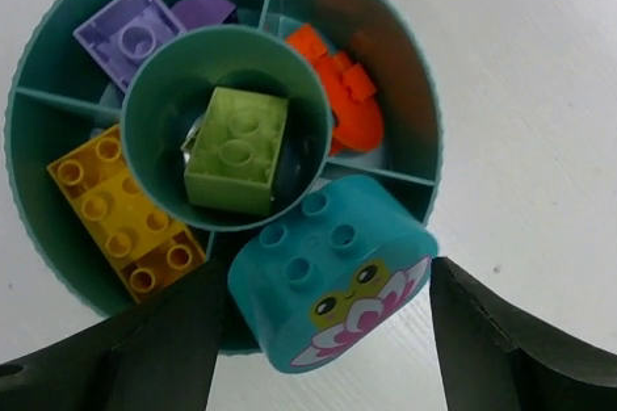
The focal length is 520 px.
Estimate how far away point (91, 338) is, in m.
0.090
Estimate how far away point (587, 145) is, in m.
0.301
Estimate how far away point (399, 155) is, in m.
0.241
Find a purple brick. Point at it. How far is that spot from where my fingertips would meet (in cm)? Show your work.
Where the fingertips would meet: at (327, 272), depth: about 14.9 cm
Purple brick: at (134, 24), depth: about 19.1 cm
Forward = object depth - fingertip depth = 19.1 - 14.9 = 4.2 cm
Right of the fingertips: about -7.3 cm
Down from the fingertips: about -8.6 cm
Straight-line distance = sqrt(forward^2 + right^2 + down^2) = sqrt(4.2^2 + (-7.3)^2 + (-8.6)^2) = 12.0 cm
